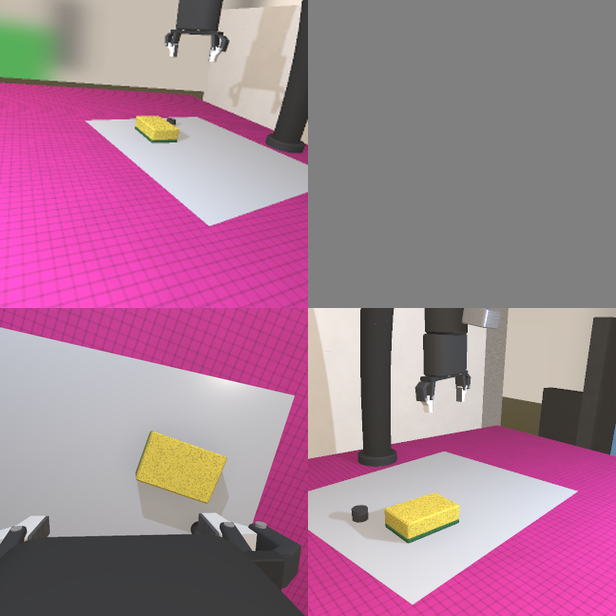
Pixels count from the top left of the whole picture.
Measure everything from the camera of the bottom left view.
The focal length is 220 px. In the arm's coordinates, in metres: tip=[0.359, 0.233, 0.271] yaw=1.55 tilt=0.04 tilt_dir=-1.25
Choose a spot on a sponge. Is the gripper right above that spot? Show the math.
Sponge: at (180, 467)
Where the gripper would land: (129, 464)
Offset right in the image ≈ 0.062 m
Offset up in the image ≈ 0.002 m
Image right, in the arm's axes = (cos(yaw), sin(yaw)) = (cos(1.55), sin(1.55)) = (0.021, 1.000)
Image up, in the arm's axes = (-sin(yaw), cos(yaw)) = (-1.000, 0.021)
Move = offset right × image right + offset up × image up = 0.062 × (0.021, 1.000) + 0.002 × (-1.000, 0.021) = (-0.001, 0.062) m
Goal = tip + move = (0.359, 0.233) + (-0.001, 0.062) = (0.358, 0.295) m
Length of the move = √((-0.001)² + 0.062²) = 0.062 m
Lined up (within 0.02 m)? 0.062 ≥ 0.02, so no
